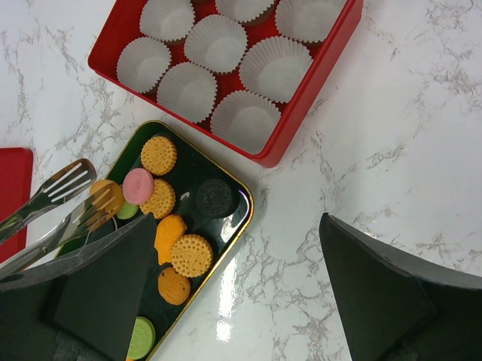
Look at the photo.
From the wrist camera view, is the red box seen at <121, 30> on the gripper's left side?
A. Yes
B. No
A.
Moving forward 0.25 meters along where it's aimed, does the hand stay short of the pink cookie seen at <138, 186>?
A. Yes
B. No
B.
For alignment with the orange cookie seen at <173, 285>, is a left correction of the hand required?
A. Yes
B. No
A.
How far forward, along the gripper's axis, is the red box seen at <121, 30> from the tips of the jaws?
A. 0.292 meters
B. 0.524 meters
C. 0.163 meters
A.
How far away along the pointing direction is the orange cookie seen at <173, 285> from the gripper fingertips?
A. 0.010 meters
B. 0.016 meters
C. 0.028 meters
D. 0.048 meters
D.
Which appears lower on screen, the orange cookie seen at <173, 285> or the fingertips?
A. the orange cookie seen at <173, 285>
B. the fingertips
A.
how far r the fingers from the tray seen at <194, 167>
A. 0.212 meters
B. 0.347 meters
A.
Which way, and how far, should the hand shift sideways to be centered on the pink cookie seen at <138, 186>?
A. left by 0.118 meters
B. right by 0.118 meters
A.
